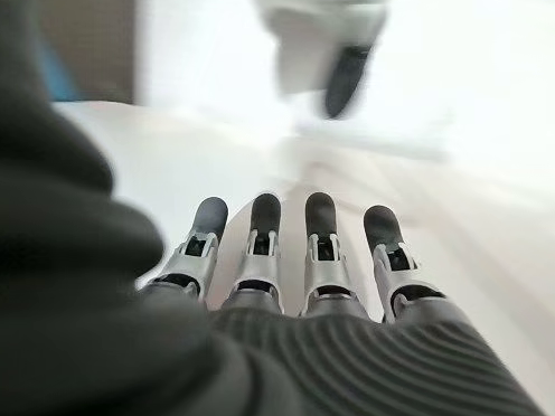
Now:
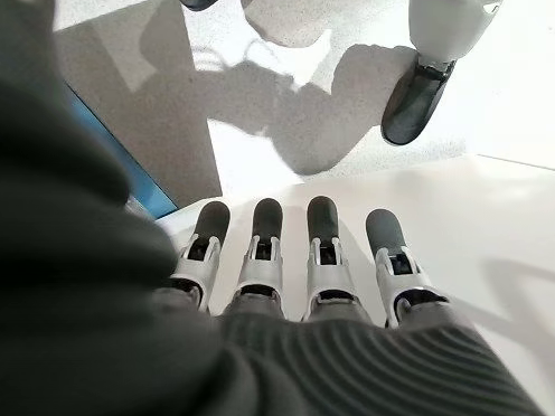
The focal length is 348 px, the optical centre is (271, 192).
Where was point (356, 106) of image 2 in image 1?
[291, 67]
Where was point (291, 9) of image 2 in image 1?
out of view
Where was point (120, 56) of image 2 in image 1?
out of view
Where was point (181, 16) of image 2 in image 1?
out of view
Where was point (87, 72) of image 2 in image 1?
out of view
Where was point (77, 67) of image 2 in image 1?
out of view
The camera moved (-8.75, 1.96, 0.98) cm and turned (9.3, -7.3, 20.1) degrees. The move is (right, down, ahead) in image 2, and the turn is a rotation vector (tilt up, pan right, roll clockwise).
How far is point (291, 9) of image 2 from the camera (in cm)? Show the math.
Same point in image 1: out of view, so can't triangulate
Depth by eye: about 53.0 cm
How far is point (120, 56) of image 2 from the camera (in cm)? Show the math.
Same point in image 1: out of view, so can't triangulate
Depth by eye: about 57.7 cm
